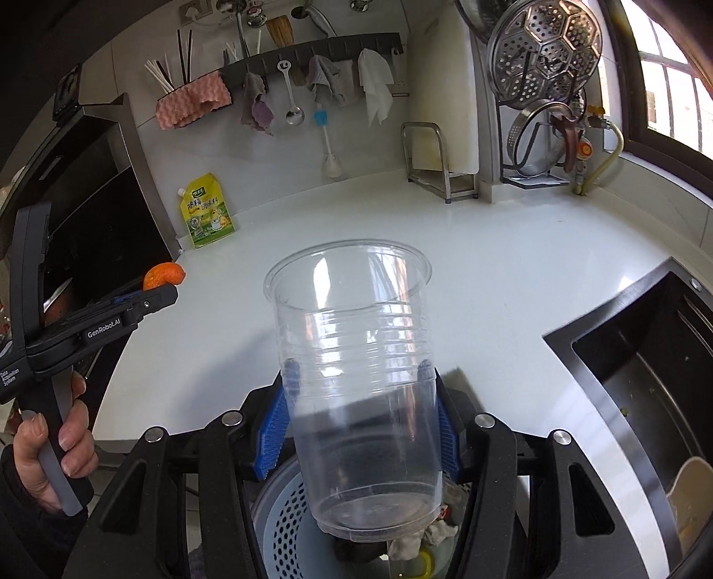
Does point (227, 249) sit beyond the 100 cm mark from the camera?
Answer:
no
Does point (363, 166) sit beyond the 28 cm mark from the camera?
Answer:
yes
Does point (280, 309) sit beyond the 17 cm mark from the camera?
Answer:
no
Does point (482, 509) sit beyond the 2 cm mark from the camera?
Answer:
yes
Does point (188, 295) sit beyond the 110 cm mark from the camera?
Answer:
no
Does point (358, 173) sit beyond the 45 cm mark from the camera?
Answer:
yes
Find the distance between point (328, 253) and the camera.
Answer:
~9.1 cm
Point (363, 166) to point (328, 253), how far?
Answer:
~66.4 cm
